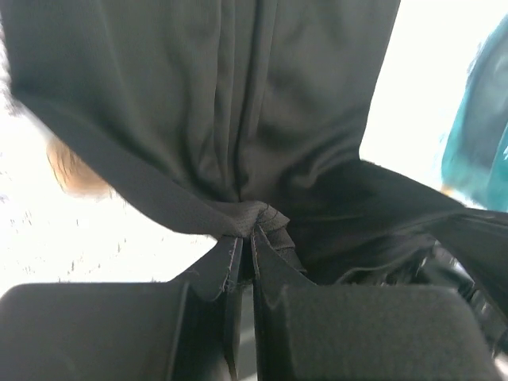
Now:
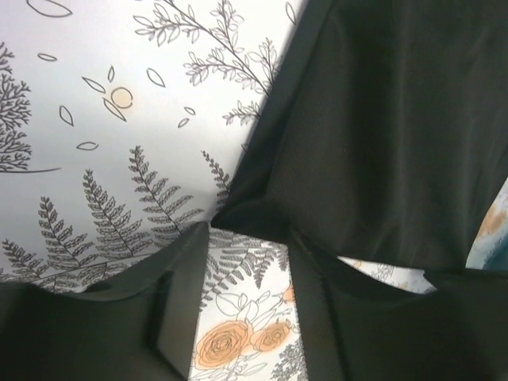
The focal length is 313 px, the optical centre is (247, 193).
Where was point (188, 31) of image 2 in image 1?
out of view
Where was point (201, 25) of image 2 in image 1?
out of view
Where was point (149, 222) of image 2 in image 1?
out of view
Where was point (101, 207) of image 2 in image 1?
out of view
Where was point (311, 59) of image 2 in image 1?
out of view
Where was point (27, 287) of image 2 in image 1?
on the gripper
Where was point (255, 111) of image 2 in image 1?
out of view
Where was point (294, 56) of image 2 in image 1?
out of view
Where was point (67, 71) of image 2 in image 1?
out of view
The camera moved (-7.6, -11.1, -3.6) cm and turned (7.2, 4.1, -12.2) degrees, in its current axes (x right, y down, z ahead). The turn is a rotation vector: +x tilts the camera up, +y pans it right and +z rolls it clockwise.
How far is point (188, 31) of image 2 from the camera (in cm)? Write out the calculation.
Match in image 1: out of view, so can't triangulate
Depth by eye ≈ 11.2 cm
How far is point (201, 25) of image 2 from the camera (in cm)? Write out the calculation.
Match in image 1: out of view, so can't triangulate
Depth by eye ≈ 11.3 cm
